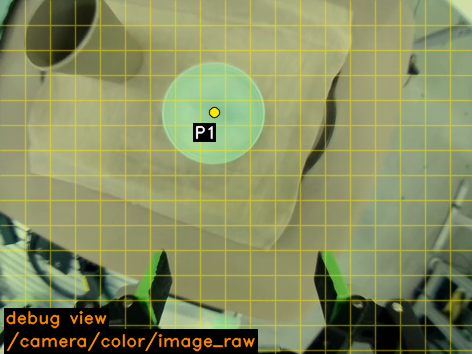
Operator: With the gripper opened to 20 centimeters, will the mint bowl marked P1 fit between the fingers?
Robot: Yes.
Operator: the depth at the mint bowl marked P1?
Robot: Approximately 30 centimeters.
